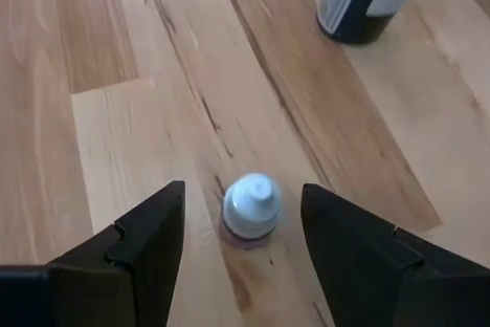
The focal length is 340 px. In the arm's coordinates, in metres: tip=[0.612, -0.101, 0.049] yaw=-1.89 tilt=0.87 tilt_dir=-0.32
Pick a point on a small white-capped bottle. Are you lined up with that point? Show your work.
Small white-capped bottle: pixel (250, 208)
Where the gripper would land if lowered vertically: (250, 200)
Gap right in the picture: about -0.002 m
Gap up in the picture: about -0.010 m
Picture right, in the arm's axes = (cos(yaw), sin(yaw)) = (cos(-1.89), sin(-1.89)) = (-0.314, -0.949)
Picture up, in the arm's axes = (-sin(yaw), cos(yaw)) = (0.949, -0.314)
Move = gap right * picture right + gap up * picture up = -0.002 * (-0.314, -0.949) + (-0.010) * (0.949, -0.314) = (-0.009, 0.005) m
Goal = tip + move = (0.612, -0.101) + (-0.009, 0.005) = (0.603, -0.096) m
Distance to move = sqrt((-0.009)^2 + 0.005^2) = 0.010 m
Lined up (within 0.02 m)? 0.010 < 0.02, so yes
